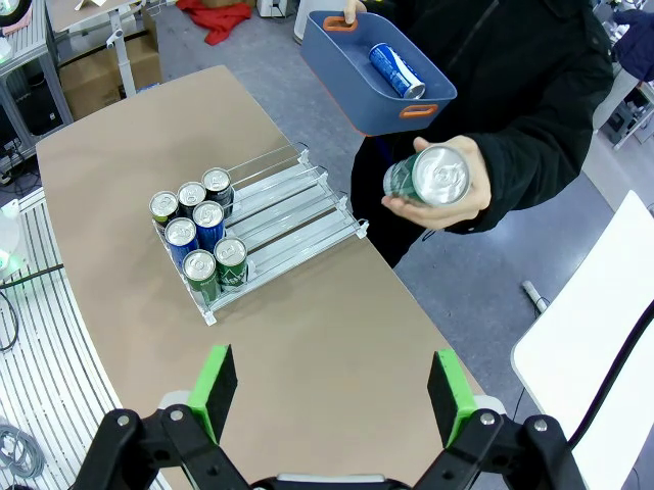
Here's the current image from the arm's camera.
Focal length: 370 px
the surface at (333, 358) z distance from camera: 66.1 cm
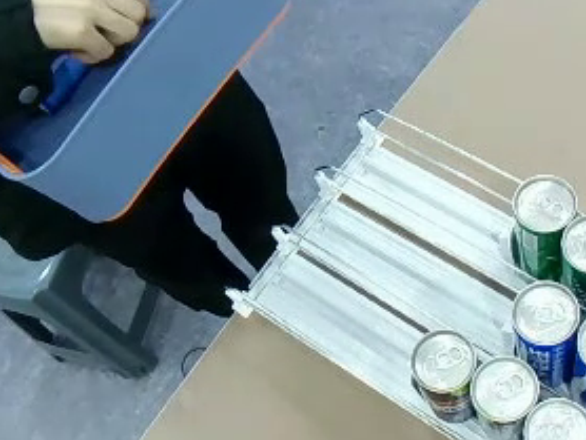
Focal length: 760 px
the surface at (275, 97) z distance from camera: 209.0 cm
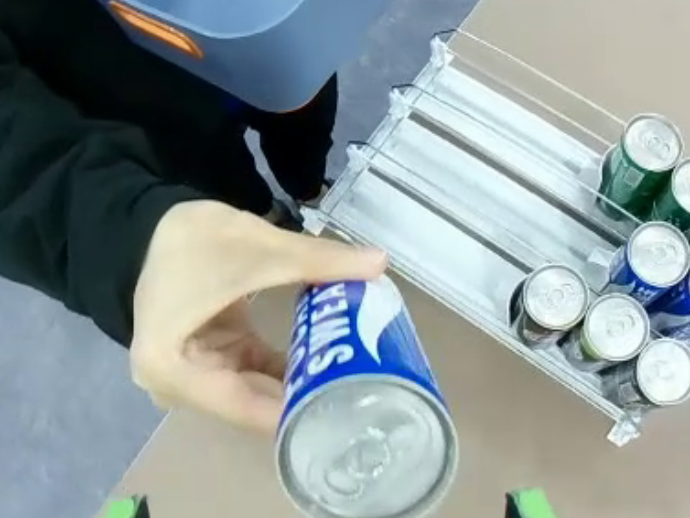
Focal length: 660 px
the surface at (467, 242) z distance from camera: 63.3 cm
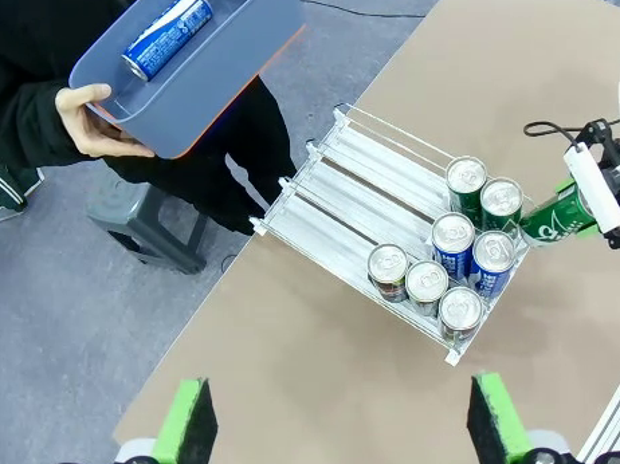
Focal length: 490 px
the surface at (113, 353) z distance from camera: 178.4 cm
